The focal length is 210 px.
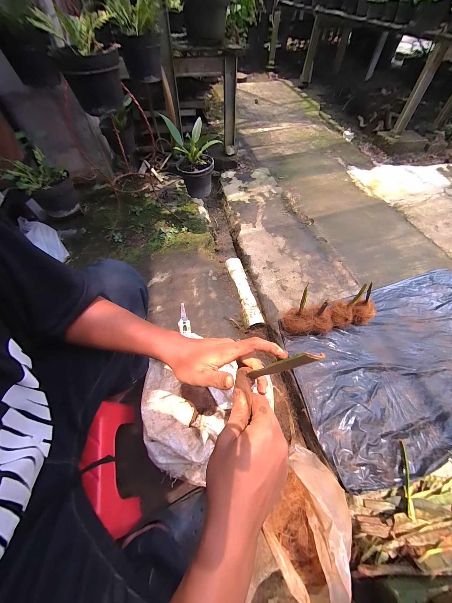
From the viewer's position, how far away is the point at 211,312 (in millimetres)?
938

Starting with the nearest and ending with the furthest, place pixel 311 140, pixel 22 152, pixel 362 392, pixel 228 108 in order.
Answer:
pixel 362 392, pixel 22 152, pixel 228 108, pixel 311 140

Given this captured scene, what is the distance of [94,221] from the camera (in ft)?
3.97

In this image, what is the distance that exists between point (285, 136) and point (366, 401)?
2182 mm

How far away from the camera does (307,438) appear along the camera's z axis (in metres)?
0.72

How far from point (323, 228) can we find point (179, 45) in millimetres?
1358

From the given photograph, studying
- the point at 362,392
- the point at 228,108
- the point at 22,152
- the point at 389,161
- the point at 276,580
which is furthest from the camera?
the point at 389,161

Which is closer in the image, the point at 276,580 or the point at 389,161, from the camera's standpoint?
the point at 276,580

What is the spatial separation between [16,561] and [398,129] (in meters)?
2.64

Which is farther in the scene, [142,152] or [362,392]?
[142,152]

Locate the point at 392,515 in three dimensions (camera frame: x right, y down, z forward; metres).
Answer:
(0.408, 0.526, 0.527)

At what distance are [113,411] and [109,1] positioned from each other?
4.545 ft

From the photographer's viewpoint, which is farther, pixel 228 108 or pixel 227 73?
pixel 228 108

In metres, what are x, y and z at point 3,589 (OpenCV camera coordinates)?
(-0.234, 0.303, 0.226)

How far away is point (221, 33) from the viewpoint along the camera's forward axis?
1115 millimetres

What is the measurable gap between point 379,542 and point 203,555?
2.116 ft

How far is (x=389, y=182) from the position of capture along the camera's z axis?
143.5 centimetres

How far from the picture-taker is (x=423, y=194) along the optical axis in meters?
1.35

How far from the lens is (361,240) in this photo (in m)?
1.13

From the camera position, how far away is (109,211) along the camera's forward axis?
1259mm

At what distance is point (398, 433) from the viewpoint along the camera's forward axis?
2.123ft

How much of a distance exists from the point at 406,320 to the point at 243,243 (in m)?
0.80

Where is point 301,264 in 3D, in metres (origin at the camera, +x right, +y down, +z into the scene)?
(0.368, -0.178, 1.047)
